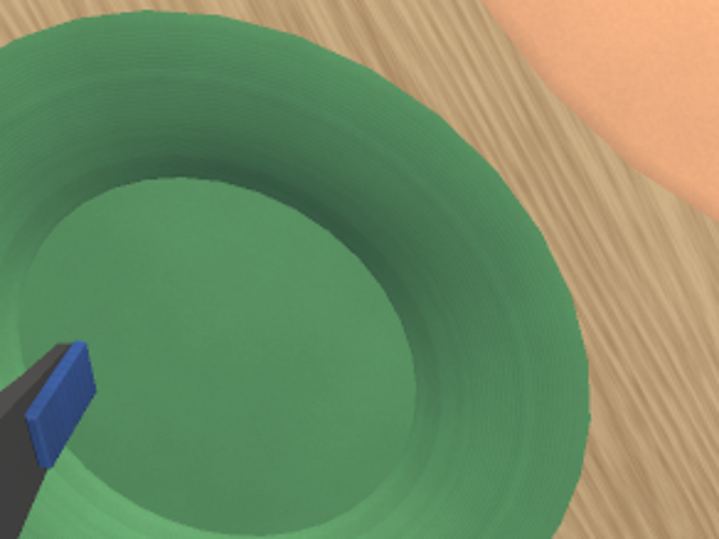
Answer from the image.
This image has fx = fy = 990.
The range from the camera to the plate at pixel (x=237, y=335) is 19.4 cm.
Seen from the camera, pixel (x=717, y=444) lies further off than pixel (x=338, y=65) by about 3.7 cm.
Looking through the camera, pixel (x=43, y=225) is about 19.0 cm away.
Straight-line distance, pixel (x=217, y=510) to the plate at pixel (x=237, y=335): 4.6 cm.
